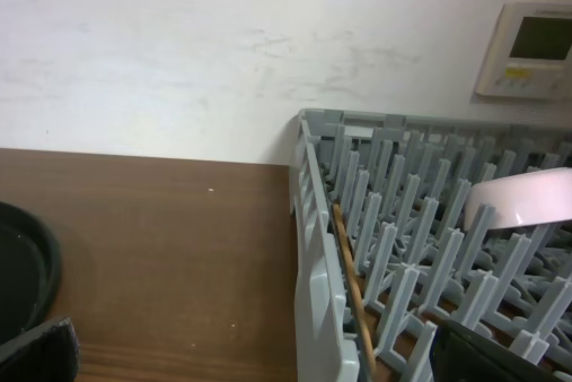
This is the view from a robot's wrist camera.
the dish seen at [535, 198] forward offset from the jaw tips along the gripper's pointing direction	23.6 cm
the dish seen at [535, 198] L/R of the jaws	right
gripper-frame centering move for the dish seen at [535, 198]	right 26.2 cm and down 6.4 cm
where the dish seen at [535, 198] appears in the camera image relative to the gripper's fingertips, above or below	above
